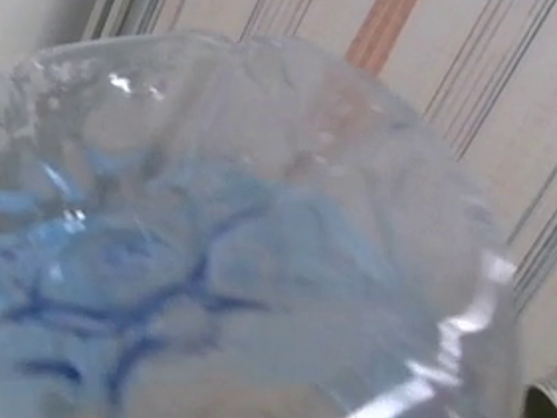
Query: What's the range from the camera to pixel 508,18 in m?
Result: 0.659 m
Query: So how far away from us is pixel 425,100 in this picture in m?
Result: 0.695 m
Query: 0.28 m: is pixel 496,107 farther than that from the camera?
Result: Yep
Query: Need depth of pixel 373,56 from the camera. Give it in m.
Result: 0.707 m
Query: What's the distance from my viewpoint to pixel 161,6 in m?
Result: 0.777 m
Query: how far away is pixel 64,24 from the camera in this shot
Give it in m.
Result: 0.828 m
